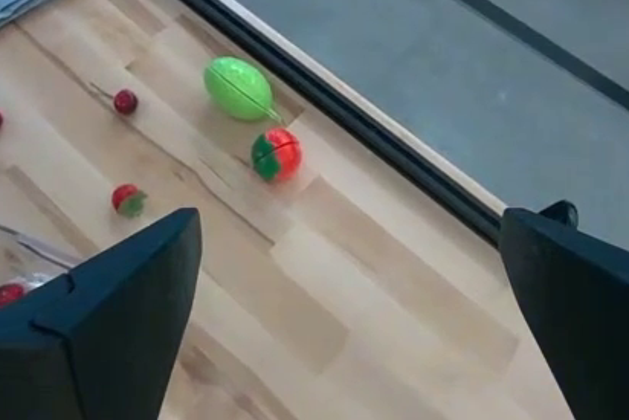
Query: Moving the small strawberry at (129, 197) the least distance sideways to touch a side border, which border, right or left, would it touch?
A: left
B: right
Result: A
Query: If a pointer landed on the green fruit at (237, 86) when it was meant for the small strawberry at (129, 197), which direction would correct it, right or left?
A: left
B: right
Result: A
